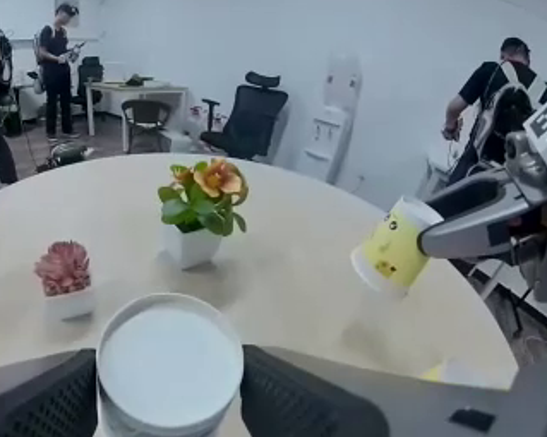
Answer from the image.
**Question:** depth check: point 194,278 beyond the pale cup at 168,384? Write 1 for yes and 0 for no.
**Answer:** 1

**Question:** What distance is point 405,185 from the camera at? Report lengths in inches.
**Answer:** 93.4 in

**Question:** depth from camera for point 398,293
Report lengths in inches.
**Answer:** 10.3 in

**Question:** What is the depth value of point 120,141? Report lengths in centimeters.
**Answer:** 283.8 cm

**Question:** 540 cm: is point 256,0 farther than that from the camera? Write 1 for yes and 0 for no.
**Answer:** 0

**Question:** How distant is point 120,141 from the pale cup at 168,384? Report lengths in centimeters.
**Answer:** 350.2 cm

